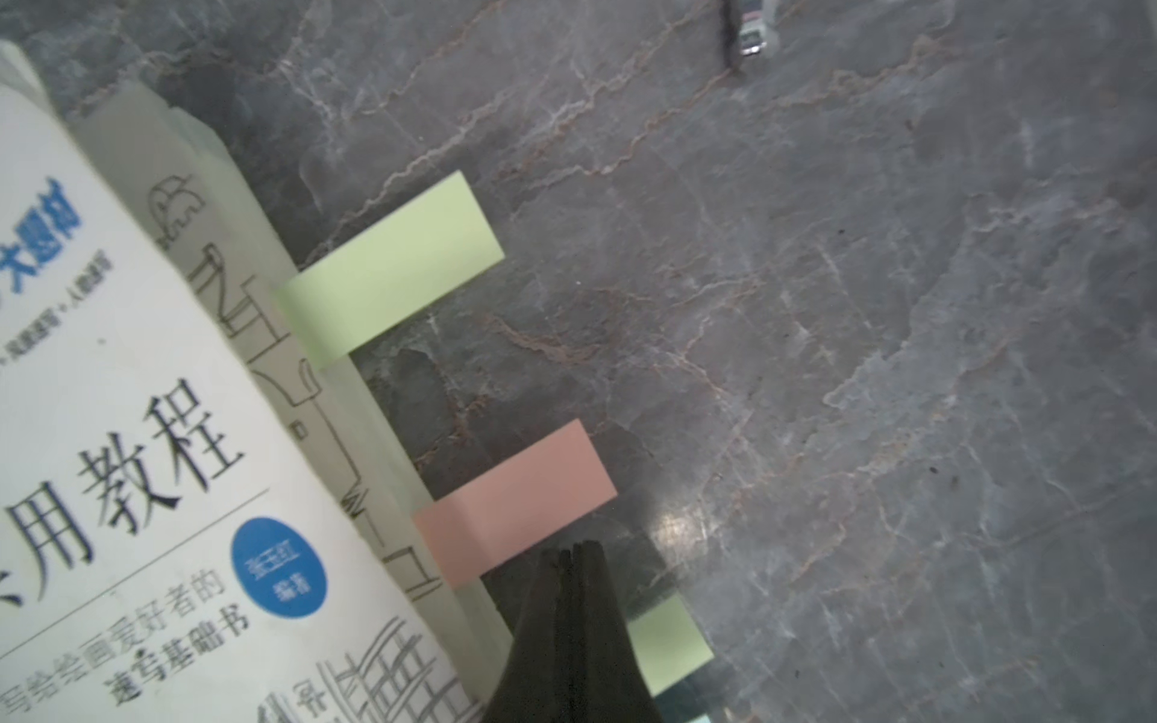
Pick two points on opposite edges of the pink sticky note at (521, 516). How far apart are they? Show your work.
True size ≈ 2.0 cm
Edges: (493, 468), (537, 543)
Apparent size = √((537 - 493)² + (543 - 468)²) = 87 px
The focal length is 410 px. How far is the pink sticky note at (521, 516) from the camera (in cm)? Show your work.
Distance from the camera = focal length × true size / apparent size = 410 × 2.0 / 87 = 9.4 cm
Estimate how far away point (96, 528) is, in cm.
8.6
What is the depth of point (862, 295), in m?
0.111
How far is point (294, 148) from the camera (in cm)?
10.7
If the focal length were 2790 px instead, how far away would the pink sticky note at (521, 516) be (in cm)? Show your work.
Distance from the camera = focal length × true size / apparent size = 2790 × 2.0 / 87 = 64.1 cm
